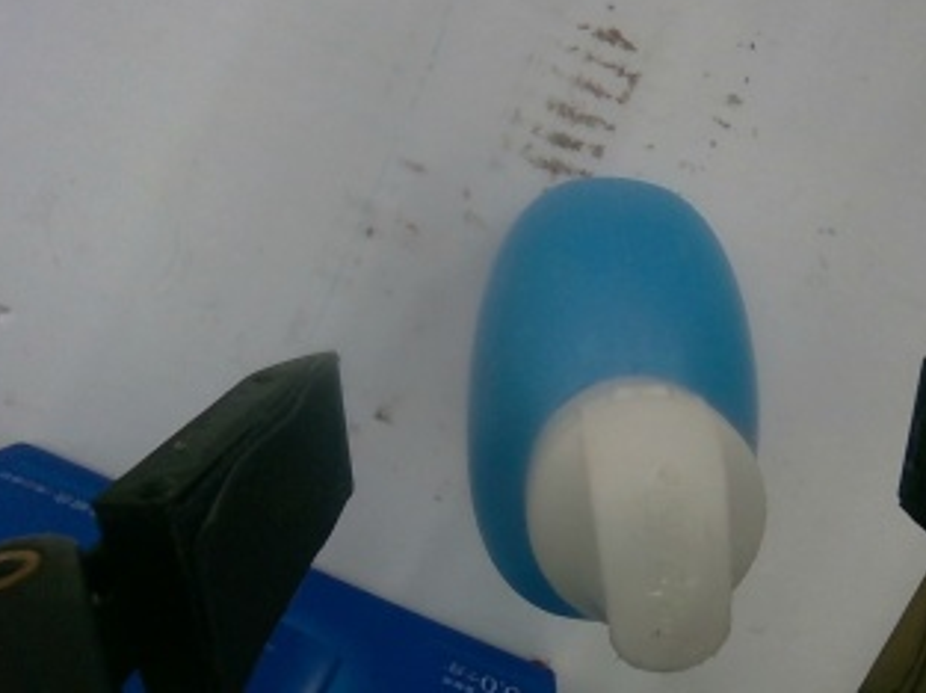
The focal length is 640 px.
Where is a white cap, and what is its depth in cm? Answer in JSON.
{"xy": [649, 510], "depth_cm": 7.8}
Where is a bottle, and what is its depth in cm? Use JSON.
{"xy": [613, 410], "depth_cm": 8.7}
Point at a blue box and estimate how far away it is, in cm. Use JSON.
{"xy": [353, 644], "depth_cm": 24.4}
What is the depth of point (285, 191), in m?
0.256
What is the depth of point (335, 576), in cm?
27.8
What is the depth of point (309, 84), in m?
0.251
